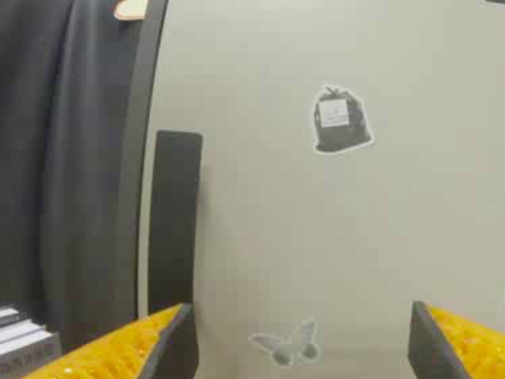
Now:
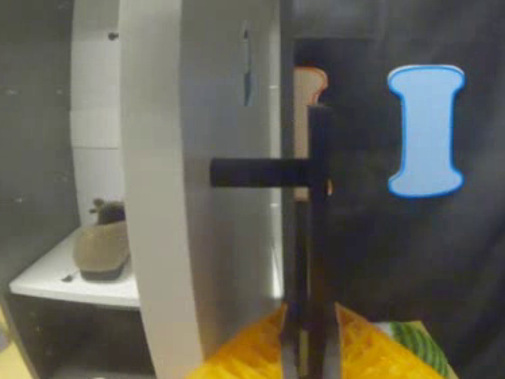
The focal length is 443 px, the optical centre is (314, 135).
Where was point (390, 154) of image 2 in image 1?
out of view
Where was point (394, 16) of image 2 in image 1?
out of view
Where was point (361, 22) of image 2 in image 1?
out of view
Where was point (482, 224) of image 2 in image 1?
out of view
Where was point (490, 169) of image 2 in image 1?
out of view
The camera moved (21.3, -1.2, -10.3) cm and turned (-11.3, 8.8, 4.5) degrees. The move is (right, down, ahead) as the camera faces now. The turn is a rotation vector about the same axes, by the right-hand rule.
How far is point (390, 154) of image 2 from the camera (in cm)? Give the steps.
Same point in image 1: out of view, so can't triangulate
Depth ≈ 85.9 cm
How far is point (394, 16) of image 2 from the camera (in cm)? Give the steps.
Same point in image 1: out of view, so can't triangulate
Depth ≈ 81.7 cm
